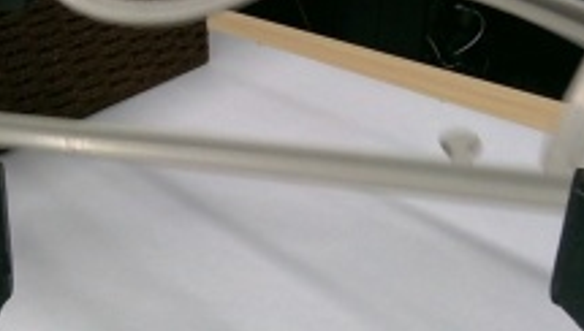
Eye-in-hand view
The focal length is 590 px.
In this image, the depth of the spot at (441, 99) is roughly 53 cm.
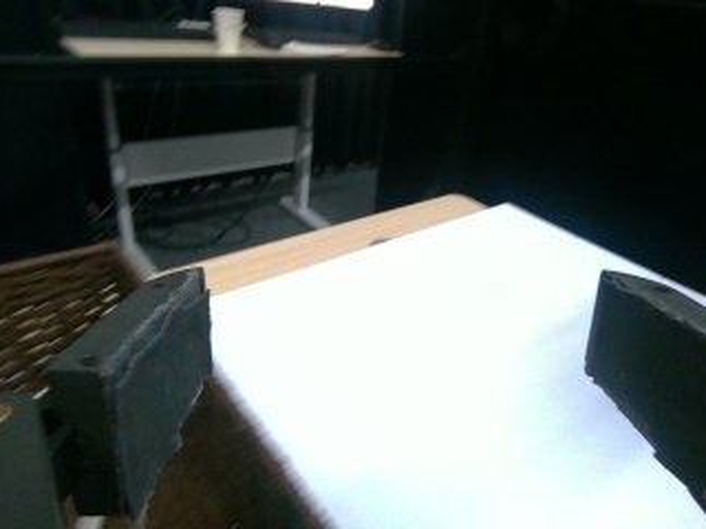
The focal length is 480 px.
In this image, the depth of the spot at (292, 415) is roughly 37 cm.
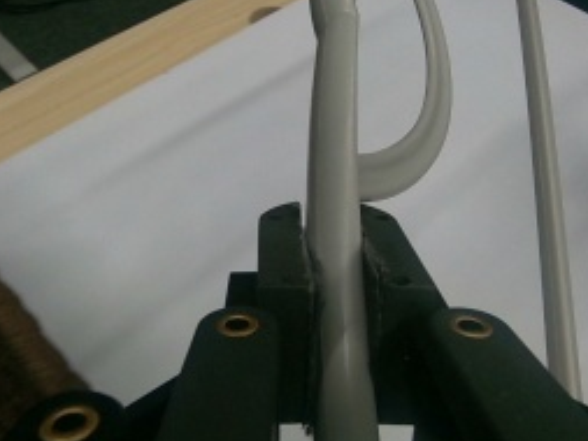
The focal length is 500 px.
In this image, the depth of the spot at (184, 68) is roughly 44 cm.
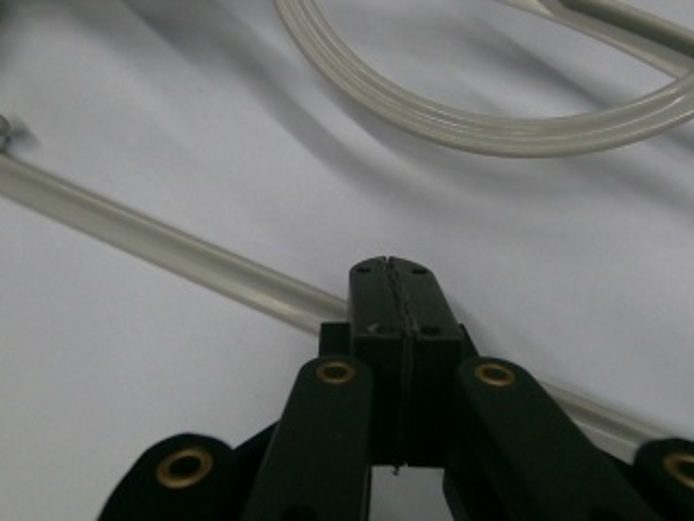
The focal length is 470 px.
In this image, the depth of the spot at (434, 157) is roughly 13 cm.
